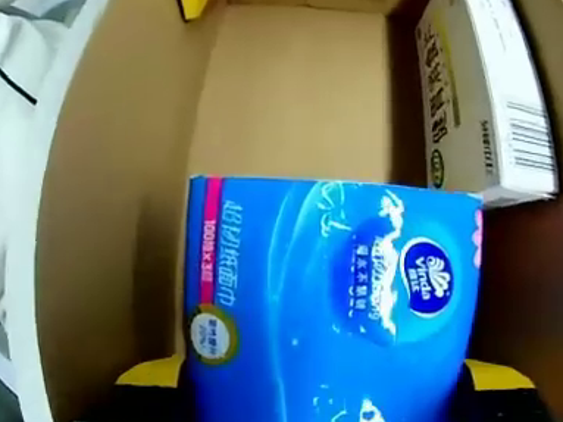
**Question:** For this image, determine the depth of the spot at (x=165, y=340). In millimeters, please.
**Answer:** 131 mm

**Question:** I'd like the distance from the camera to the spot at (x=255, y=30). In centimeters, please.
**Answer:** 16 cm

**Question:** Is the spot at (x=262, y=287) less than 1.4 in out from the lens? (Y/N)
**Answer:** N

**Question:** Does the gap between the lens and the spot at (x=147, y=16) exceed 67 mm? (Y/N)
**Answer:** Y

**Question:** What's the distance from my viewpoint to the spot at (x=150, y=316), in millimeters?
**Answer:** 118 mm

